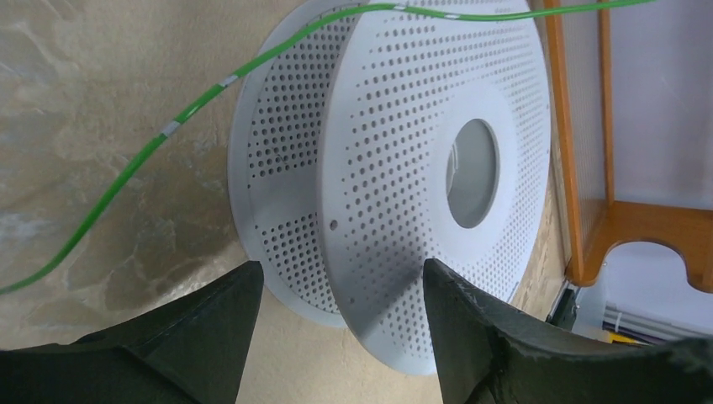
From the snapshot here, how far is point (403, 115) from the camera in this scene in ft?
0.442

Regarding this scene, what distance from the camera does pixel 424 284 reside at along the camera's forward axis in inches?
5.66

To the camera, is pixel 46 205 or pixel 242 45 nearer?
pixel 46 205

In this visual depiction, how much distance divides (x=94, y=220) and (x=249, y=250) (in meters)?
0.062

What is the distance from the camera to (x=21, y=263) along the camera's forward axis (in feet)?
0.373

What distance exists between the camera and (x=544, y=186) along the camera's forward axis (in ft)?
0.814

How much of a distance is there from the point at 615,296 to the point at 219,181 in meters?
0.862

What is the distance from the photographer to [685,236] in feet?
1.652

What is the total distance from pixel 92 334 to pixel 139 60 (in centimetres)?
9.9

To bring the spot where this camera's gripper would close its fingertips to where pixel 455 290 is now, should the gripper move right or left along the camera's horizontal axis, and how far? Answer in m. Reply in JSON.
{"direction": "right", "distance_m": 0.035}

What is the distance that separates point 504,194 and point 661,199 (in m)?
0.531

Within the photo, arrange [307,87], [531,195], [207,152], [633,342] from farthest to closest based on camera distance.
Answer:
[633,342]
[531,195]
[307,87]
[207,152]

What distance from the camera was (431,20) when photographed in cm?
13.9

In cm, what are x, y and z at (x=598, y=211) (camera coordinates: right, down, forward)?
(37.5, 1.0, 56.8)

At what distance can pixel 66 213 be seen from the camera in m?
0.120

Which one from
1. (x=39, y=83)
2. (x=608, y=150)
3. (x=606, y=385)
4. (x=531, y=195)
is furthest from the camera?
(x=608, y=150)

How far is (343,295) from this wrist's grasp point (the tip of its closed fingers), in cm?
2.4

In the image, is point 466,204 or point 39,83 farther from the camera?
point 466,204

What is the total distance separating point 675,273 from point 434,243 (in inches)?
28.45

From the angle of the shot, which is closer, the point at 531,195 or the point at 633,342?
the point at 531,195

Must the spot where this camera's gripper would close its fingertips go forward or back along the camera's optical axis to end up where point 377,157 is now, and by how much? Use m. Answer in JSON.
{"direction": "back", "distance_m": 0.021}

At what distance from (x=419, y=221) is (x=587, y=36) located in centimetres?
43.3

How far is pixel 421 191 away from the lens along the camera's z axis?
5.84 inches

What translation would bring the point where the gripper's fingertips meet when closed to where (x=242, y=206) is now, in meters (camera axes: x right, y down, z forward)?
(-0.047, -0.024, 0.016)

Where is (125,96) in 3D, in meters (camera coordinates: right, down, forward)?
(-0.084, -0.039, 0.127)

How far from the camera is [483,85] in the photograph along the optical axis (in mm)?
174

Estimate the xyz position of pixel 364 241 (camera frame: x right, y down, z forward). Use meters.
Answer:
(0.001, 0.013, 0.128)
